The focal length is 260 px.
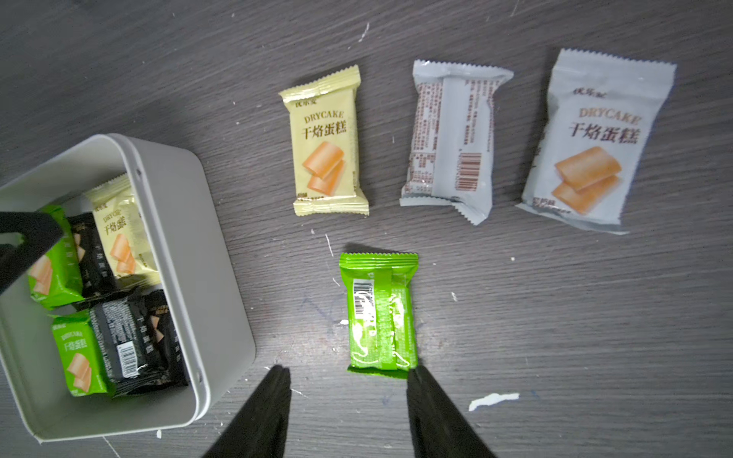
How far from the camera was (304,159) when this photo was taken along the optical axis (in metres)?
0.17

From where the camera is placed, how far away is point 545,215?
0.14m

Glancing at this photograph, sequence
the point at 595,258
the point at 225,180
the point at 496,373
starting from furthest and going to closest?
the point at 225,180, the point at 496,373, the point at 595,258

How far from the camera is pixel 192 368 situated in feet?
0.53

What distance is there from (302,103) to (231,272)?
0.449 ft

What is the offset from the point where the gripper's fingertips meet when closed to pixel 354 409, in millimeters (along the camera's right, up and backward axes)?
(-3, -82, -108)

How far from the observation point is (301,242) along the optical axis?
199mm

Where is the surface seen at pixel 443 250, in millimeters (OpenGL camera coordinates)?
(59, -13, -174)

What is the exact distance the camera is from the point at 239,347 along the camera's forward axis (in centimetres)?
20.1

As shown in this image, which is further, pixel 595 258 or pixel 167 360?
pixel 167 360

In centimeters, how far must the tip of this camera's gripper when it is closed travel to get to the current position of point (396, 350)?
8.8

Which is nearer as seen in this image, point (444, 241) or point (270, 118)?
point (444, 241)

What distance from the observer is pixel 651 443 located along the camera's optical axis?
15.6cm

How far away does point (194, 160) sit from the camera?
0.21 m

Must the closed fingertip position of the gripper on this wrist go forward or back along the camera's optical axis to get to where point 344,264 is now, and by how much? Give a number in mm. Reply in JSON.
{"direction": "forward", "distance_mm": 88}

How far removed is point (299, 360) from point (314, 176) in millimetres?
140

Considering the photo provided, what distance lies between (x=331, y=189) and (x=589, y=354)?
0.19 metres

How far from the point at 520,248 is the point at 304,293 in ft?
0.51

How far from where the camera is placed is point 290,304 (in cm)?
20.7

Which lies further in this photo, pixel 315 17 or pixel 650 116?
pixel 315 17

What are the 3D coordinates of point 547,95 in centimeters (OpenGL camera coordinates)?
(11.2, 7.4, -15.1)

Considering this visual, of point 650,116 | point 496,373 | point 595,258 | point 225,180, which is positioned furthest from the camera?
point 225,180

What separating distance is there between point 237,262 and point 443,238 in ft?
0.54

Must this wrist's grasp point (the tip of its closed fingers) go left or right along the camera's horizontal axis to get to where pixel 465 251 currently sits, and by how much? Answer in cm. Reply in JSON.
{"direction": "right", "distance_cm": 7.2}

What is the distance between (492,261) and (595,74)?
0.11 meters

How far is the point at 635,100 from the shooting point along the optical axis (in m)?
0.14

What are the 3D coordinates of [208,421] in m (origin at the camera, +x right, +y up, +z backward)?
(-0.140, -0.169, -0.243)
